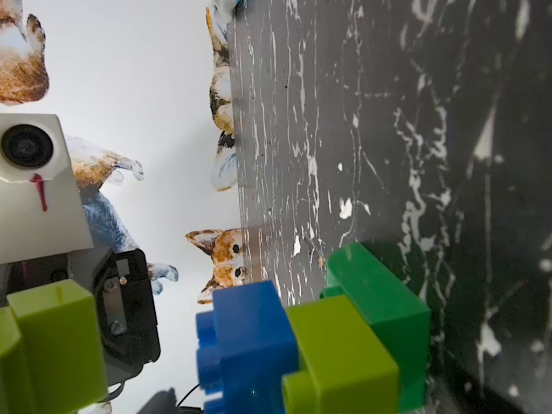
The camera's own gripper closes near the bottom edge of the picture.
how far from the blue brick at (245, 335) are the gripper tips right now
Reply in plain English.
The blue brick is located 25 mm from the end effector's fingertips.
